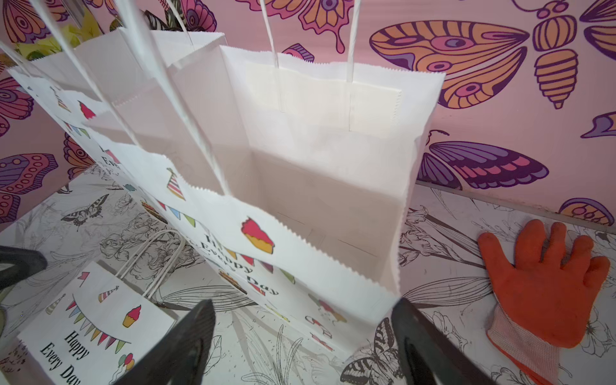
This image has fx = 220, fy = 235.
(1) Which of the bag located at <309, 142> and the glove located at <546, 292> has the smaller distance to the fingertips?
Options: the glove | the bag
Solution: the bag
